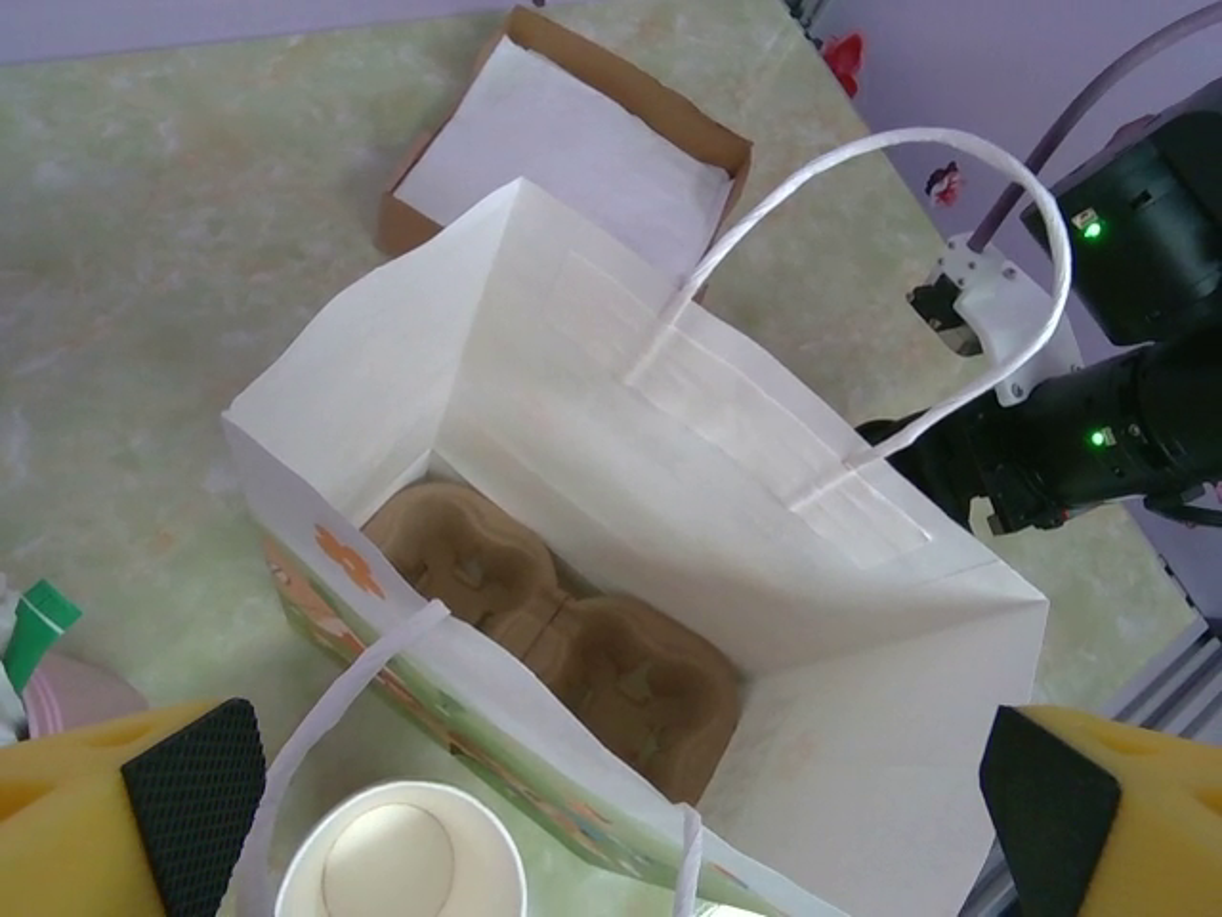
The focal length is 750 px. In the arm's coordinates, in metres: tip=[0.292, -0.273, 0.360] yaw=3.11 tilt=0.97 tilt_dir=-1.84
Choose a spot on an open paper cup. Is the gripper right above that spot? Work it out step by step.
Open paper cup: pixel (405, 883)
Going straight down, the gripper lands at: (411, 767)
Gap right in the picture ≈ 0.002 m
Gap up in the picture ≈ -0.053 m
Picture right, in the arm's axes = (cos(yaw), sin(yaw)) = (cos(3.11), sin(3.11)) = (-1.000, 0.032)
Picture up, in the arm's axes = (-sin(yaw), cos(yaw)) = (-0.032, -1.000)
Move = gap right × picture right + gap up × picture up = 0.002 × (-1.000, 0.032) + (-0.053) × (-0.032, -1.000) = (0.000, 0.053) m
New position = tip + move = (0.292, -0.273) + (0.000, 0.053) = (0.292, -0.220) m
Distance to move = √(0.000² + 0.053²) = 0.053 m
Lined up (within 0.02 m)? 0.053 ≥ 0.02, so no
